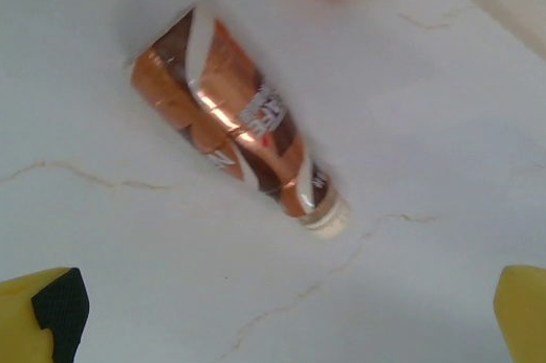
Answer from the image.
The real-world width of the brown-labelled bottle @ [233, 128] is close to 0.051 metres.
